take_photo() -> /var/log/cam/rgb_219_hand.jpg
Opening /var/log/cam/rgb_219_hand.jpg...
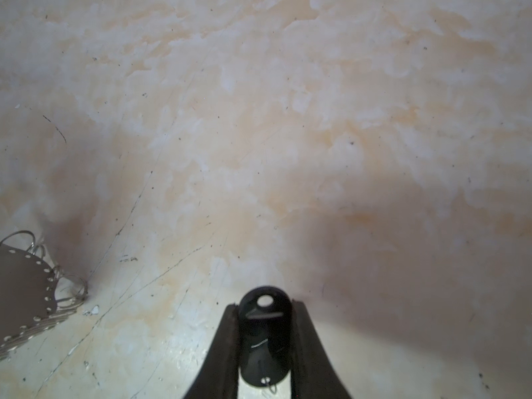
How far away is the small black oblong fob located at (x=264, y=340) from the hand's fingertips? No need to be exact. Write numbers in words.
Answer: One centimetre.
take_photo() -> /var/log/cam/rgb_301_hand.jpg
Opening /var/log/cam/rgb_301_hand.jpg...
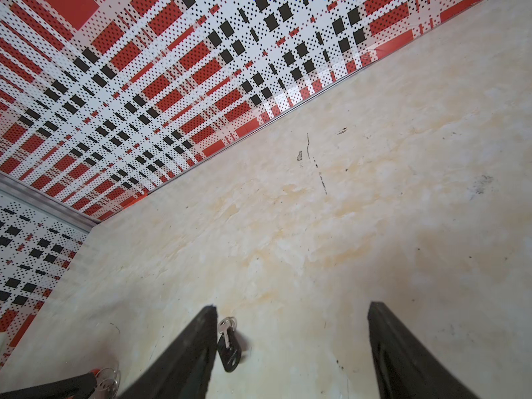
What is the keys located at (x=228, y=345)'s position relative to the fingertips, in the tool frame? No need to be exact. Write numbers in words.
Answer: Left: six centimetres, down: fourteen centimetres, forward: eight centimetres.
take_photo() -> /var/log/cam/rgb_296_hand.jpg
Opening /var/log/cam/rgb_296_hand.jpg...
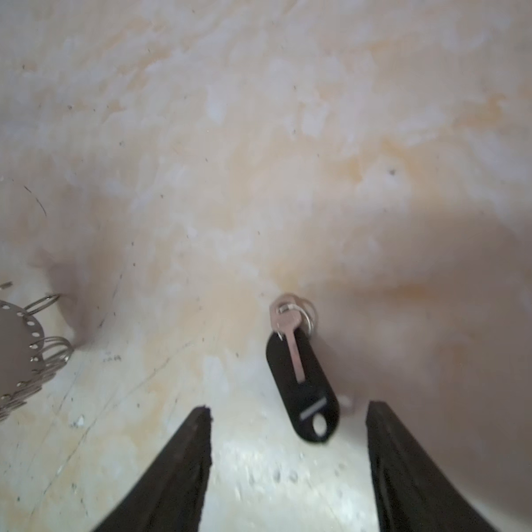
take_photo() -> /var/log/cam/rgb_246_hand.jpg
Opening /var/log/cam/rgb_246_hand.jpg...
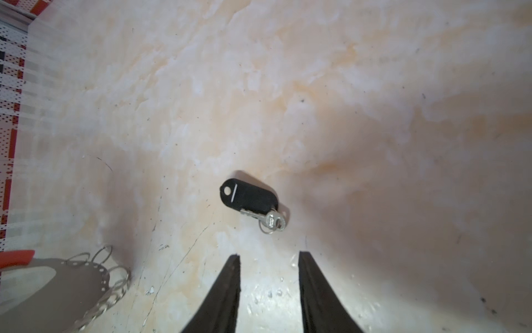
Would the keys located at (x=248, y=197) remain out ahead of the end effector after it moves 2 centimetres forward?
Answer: Yep.
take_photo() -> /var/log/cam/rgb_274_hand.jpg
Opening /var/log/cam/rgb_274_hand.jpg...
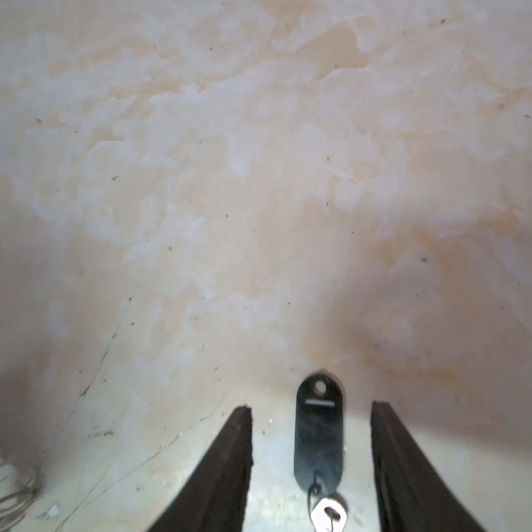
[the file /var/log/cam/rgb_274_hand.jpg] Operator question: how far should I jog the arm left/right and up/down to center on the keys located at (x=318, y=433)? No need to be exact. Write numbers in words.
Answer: Right: zero centimetres, down: four centimetres.
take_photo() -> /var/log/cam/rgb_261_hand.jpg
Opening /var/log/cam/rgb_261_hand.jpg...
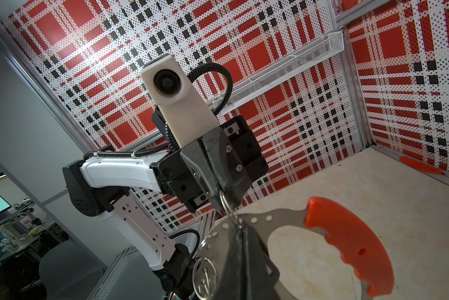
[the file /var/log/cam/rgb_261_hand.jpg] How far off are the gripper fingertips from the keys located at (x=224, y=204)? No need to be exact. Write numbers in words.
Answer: Two centimetres.
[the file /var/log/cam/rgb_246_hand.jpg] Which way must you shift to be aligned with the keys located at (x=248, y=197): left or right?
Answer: Left.
